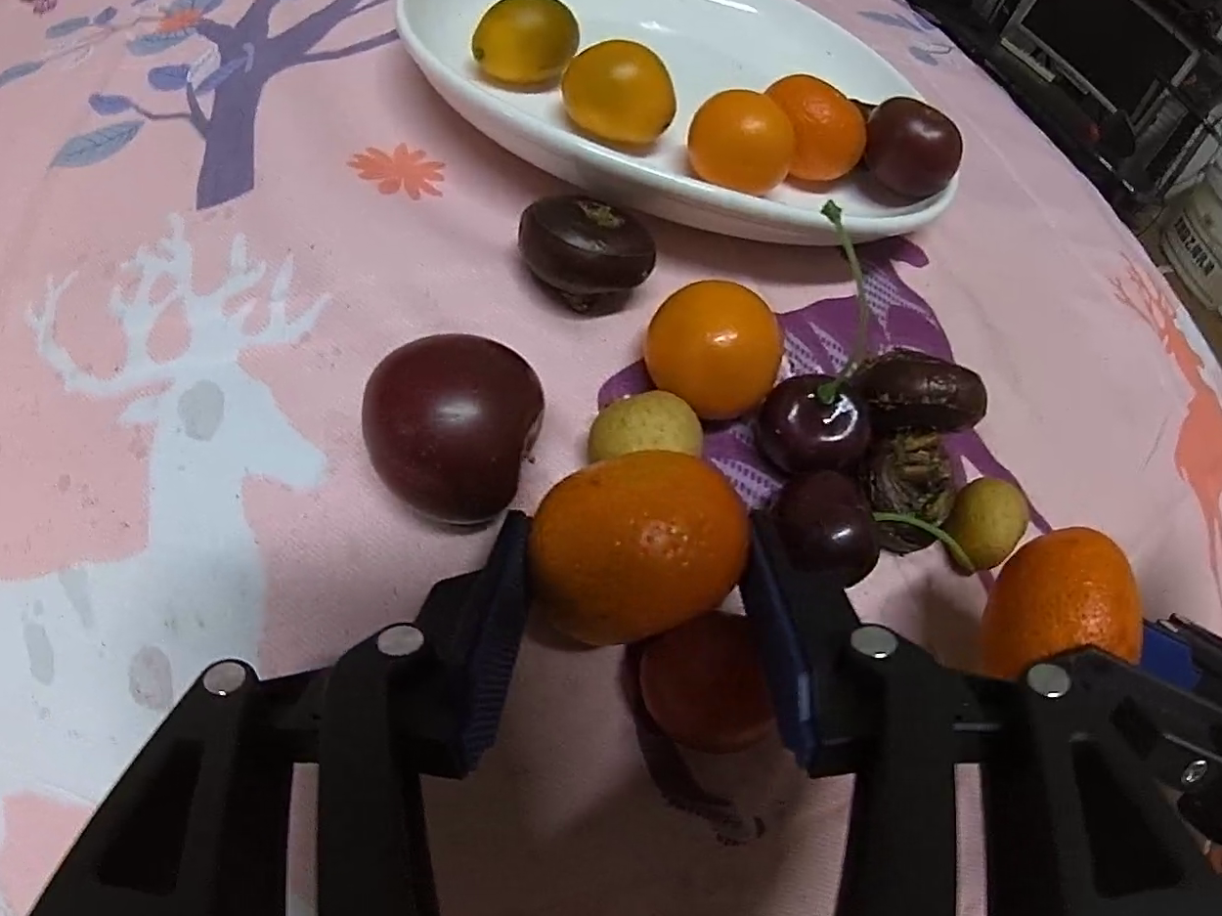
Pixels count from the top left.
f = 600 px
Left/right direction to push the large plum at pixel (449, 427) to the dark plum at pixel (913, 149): right.
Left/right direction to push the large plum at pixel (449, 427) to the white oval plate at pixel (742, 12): right.
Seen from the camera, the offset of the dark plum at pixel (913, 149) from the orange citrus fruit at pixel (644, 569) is 11 cm right, 12 cm up and 11 cm forward.
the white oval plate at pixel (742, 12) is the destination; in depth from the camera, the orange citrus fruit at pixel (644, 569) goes farther
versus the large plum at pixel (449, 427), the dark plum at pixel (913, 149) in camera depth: farther
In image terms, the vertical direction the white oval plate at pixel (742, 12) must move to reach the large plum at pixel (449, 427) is down.
